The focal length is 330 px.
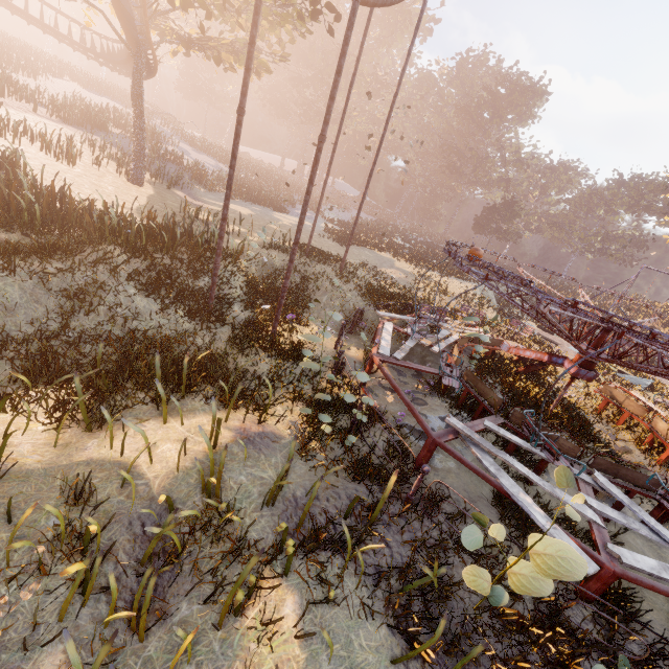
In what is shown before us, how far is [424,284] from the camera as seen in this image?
22.8 m

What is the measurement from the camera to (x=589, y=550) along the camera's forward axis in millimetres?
5324

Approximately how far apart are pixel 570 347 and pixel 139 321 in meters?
24.0

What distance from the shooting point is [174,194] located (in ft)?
68.4

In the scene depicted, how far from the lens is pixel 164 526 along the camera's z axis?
4160mm

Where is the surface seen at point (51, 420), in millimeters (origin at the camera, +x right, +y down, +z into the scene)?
(-4936, 1506, 5840)

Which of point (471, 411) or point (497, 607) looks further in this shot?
point (471, 411)

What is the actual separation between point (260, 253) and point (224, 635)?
13.8m

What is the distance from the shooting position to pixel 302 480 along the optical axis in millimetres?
6148

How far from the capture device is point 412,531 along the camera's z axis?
5.67 metres

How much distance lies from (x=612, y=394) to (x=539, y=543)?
1156 centimetres

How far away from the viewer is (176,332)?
903 centimetres

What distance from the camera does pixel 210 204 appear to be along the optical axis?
22797 millimetres

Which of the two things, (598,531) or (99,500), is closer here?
(99,500)

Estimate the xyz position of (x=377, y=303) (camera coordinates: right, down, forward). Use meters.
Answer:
(1.79, -1.28, 13.84)

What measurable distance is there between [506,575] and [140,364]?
840 cm

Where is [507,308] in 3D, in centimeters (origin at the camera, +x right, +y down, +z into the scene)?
(1404, -208, 2714)

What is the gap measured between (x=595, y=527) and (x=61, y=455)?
9054 millimetres

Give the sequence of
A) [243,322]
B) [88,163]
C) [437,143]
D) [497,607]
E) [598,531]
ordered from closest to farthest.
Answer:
[497,607] → [598,531] → [243,322] → [88,163] → [437,143]

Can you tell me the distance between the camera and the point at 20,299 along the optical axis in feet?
24.4

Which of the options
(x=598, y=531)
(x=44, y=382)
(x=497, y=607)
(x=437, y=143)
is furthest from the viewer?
(x=437, y=143)

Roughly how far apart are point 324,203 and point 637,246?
49.0 metres
